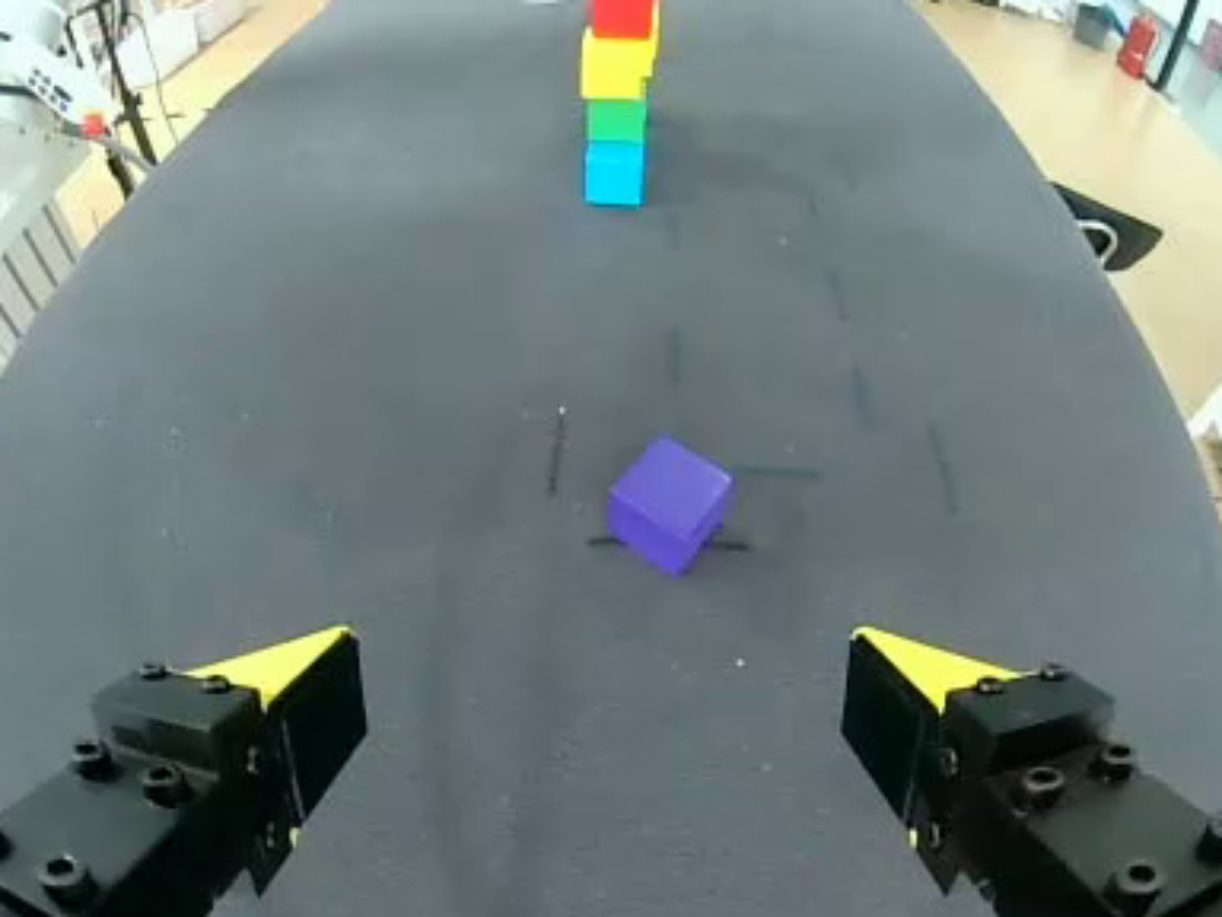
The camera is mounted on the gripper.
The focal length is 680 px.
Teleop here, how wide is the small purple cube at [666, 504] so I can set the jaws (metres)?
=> Roughly 0.034 metres.
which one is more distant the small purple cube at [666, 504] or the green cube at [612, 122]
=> The green cube.
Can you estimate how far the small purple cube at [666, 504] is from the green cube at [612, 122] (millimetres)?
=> Roughly 215 millimetres.
